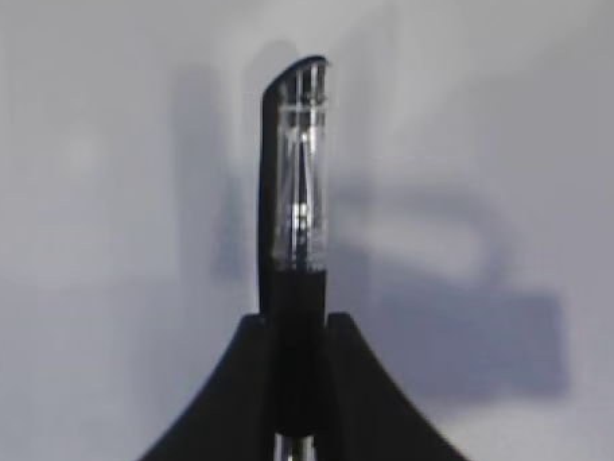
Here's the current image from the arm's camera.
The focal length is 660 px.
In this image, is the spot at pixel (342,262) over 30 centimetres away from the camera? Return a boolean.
false
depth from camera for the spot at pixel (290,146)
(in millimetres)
107 millimetres
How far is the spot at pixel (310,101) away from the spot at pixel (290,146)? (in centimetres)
0.8 centimetres
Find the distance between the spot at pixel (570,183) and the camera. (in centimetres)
13.9 centimetres
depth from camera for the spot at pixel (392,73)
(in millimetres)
140 millimetres
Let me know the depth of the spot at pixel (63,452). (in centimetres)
14.4 centimetres
